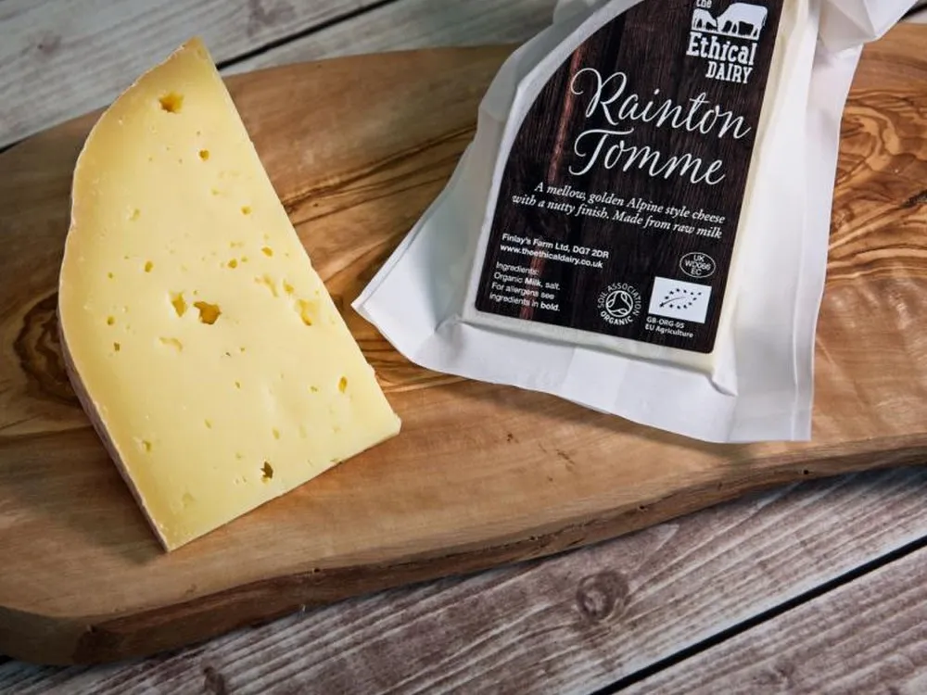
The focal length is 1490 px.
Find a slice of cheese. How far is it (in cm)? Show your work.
Pixel: (203, 314)
Edges: (140, 81), (255, 503)
Apparent size = √((255 - 140)² + (503 - 81)²) = 437 px
Physical size ≈ 10.5 cm
Depth = focal length · physical size / apparent size = 1490 · 10.5 / 437 = 35.8 cm
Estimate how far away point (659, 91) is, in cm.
36.8
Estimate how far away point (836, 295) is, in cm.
37.7
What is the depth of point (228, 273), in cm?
36.2
